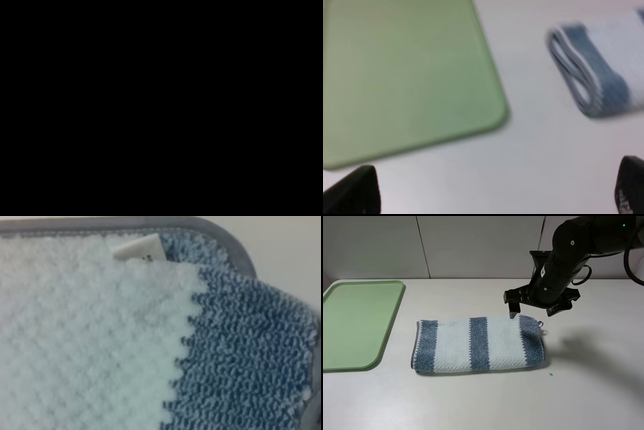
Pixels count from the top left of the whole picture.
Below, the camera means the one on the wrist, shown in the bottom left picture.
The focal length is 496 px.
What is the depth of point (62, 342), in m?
0.190
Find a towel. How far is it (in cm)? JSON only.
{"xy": [81, 400], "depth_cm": 19.0}
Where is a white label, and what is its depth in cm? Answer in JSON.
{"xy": [137, 248], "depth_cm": 19.7}
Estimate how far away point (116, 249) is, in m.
0.196
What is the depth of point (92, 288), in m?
0.187
